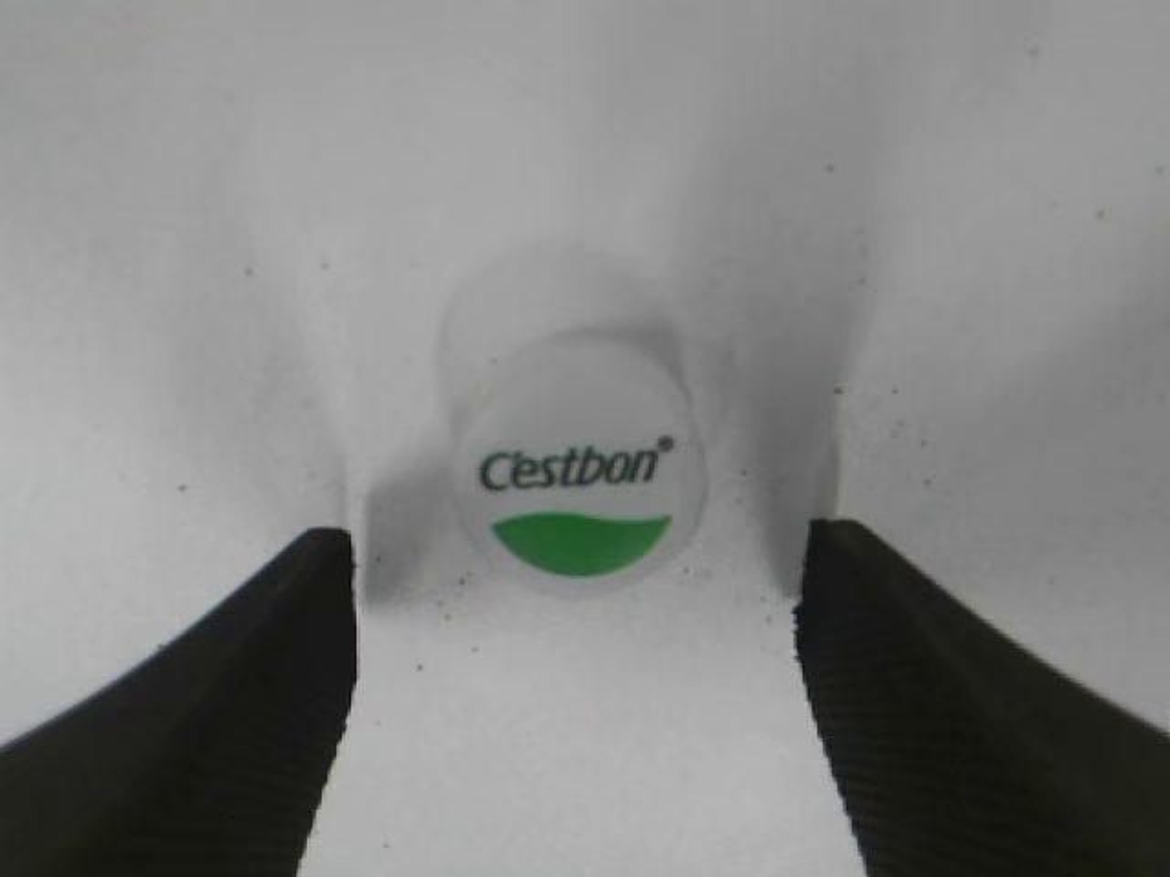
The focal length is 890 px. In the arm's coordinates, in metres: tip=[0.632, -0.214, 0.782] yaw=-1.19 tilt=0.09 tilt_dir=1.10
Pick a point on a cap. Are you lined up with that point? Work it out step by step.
Cap: at (571, 474)
Spot straight below the gripper: (581, 592)
Error right in the picture ≈ -0.001 m
Error up in the picture ≈ 0.025 m
Picture right, in the arm's axes = (cos(yaw), sin(yaw)) = (cos(-1.19), sin(-1.19)) = (0.372, -0.928)
Picture up, in the arm's axes = (-sin(yaw), cos(yaw)) = (0.928, 0.372)
Move = error right × picture right + error up × picture up = -0.001 × (0.372, -0.928) + 0.025 × (0.928, 0.372) = (0.023, 0.010) m
New position = tip + move = (0.632, -0.214) + (0.023, 0.010) = (0.655, -0.204) m
Distance to move = √(0.023² + 0.010²) = 0.025 m
Lined up (within 0.02 m)? 0.025 ≥ 0.02, so no
